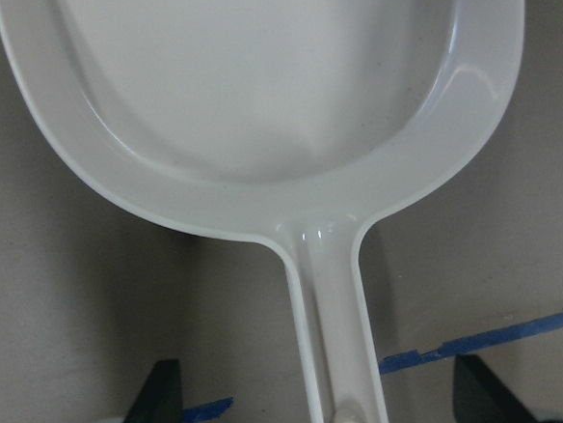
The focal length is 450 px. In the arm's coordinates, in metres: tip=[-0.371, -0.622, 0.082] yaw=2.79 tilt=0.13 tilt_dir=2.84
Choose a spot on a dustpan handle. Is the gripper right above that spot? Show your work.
Dustpan handle: pixel (339, 362)
Where the gripper would land: (305, 348)
Error right in the picture ~ 0.014 m
Error up in the picture ~ -0.007 m
Picture right, in the arm's axes = (cos(yaw), sin(yaw)) = (cos(2.79), sin(2.79)) = (-0.939, 0.344)
Picture up, in the arm's axes = (-sin(yaw), cos(yaw)) = (-0.344, -0.939)
Move = error right * picture right + error up * picture up = 0.014 * (-0.939, 0.344) + (-0.007) * (-0.344, -0.939) = (-0.011, 0.011) m
Goal = tip + move = (-0.371, -0.622) + (-0.011, 0.011) = (-0.382, -0.611) m
Length of the move = sqrt((-0.011)**2 + 0.011**2) = 0.016 m
Lined up (within 0.02 m)? 0.016 < 0.02, so yes
